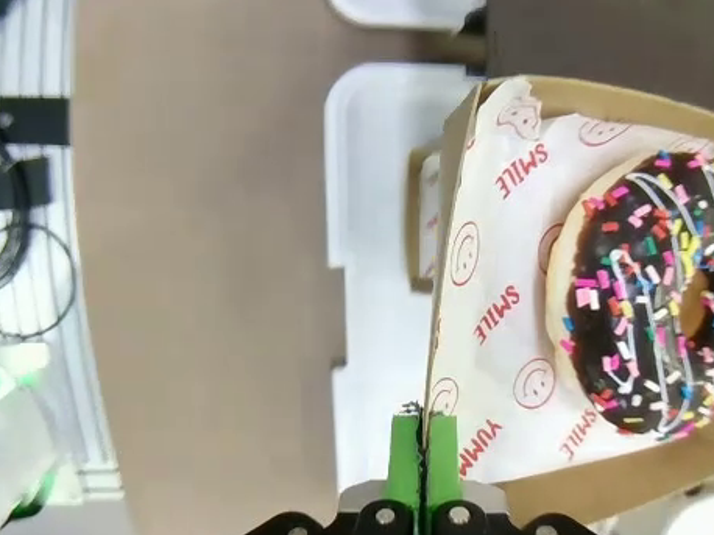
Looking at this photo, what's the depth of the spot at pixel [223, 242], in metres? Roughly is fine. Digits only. 0.52
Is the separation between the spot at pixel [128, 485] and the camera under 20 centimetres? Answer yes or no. No.
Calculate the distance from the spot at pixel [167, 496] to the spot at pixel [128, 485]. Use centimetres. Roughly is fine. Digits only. 5
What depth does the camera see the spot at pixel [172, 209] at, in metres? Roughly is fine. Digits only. 0.51
